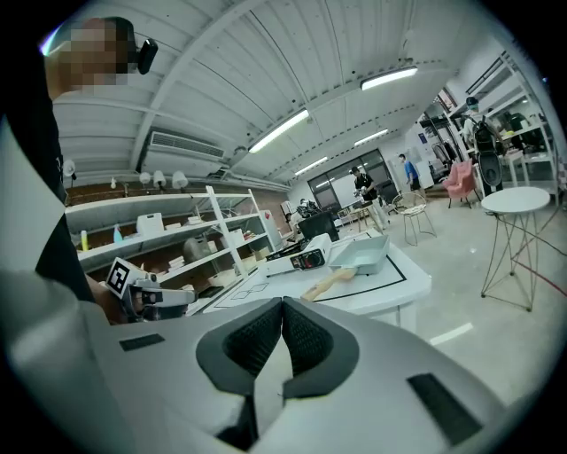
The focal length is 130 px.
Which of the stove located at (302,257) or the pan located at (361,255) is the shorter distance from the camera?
The pan
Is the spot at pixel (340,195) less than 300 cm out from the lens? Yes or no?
No
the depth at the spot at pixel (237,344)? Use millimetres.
~61 mm
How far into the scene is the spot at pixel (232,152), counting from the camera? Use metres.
~2.558 m
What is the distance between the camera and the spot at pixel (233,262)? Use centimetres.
~242.2 cm
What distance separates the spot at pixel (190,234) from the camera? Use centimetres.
~164.5 cm
